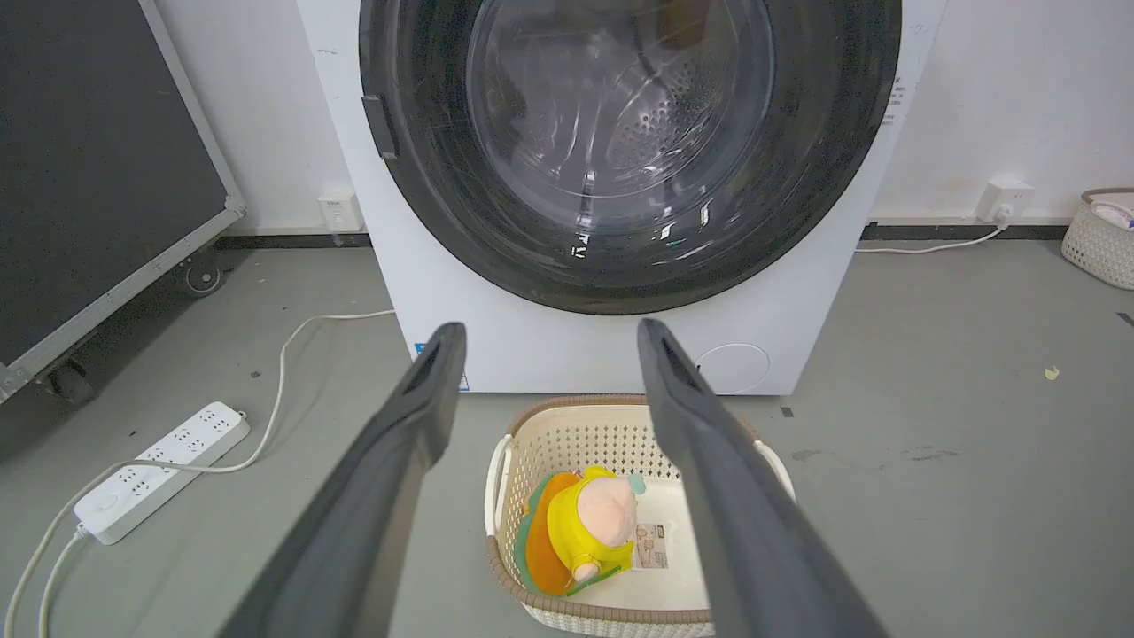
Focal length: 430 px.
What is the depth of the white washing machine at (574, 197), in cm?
50.0
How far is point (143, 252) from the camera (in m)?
0.86
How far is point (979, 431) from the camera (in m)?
0.65
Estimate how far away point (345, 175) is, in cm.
109.0
